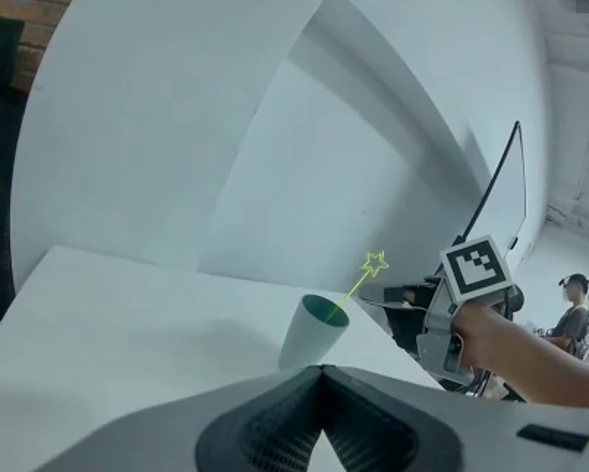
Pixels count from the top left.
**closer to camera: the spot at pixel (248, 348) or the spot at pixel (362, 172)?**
spot at pixel (248, 348)

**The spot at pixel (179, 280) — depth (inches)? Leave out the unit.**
16.3

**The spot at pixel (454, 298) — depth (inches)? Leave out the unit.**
7.3

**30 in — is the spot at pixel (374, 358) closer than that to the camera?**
yes

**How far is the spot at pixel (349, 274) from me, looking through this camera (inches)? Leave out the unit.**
38.9

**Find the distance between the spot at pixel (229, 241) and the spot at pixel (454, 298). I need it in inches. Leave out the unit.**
24.2

